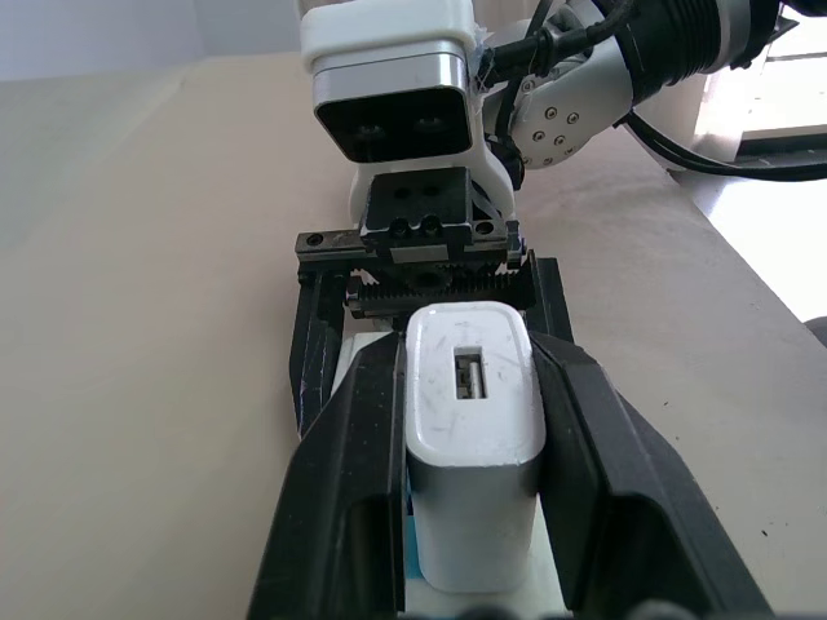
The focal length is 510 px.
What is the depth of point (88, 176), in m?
0.35
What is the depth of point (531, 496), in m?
0.08
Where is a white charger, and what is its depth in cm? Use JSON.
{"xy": [472, 439], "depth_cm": 7.6}
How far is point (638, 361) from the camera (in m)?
0.19
